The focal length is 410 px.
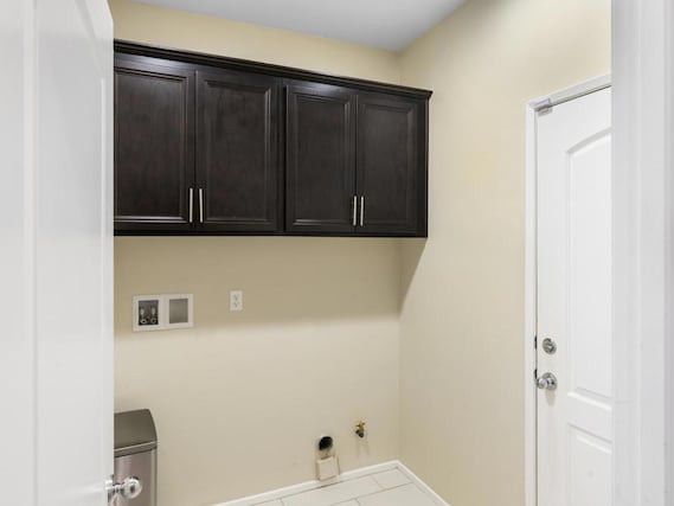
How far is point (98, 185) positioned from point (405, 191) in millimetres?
1816

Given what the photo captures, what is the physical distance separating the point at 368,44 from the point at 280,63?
0.60 m

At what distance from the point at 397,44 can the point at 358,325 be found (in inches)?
69.8

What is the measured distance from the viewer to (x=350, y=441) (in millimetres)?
2618

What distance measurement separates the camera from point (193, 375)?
7.32 feet

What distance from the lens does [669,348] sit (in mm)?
482

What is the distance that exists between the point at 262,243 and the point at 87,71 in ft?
5.57

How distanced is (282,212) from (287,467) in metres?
1.52

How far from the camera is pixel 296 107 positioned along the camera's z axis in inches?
82.3

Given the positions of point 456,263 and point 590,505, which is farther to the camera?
point 456,263

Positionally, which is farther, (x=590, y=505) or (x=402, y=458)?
(x=402, y=458)

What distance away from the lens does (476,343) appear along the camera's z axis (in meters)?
2.12

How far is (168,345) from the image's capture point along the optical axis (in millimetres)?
2181

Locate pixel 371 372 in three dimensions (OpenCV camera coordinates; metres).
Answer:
(0.22, 0.77, 2.68)

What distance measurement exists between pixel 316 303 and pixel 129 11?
1.86 meters

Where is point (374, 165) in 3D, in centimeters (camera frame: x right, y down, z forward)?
(21, -48, 229)

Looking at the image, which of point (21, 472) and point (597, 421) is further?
point (597, 421)

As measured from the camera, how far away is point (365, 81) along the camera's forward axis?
7.29 ft

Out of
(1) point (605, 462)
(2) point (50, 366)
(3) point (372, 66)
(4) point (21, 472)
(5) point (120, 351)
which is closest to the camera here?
(4) point (21, 472)

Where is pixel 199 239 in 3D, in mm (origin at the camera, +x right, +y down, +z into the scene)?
(-750, -71, 2232)

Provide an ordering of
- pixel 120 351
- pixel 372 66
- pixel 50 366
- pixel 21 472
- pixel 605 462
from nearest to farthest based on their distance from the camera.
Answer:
pixel 21 472 < pixel 50 366 < pixel 605 462 < pixel 120 351 < pixel 372 66

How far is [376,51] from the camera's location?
2649 millimetres

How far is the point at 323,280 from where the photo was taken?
8.33ft
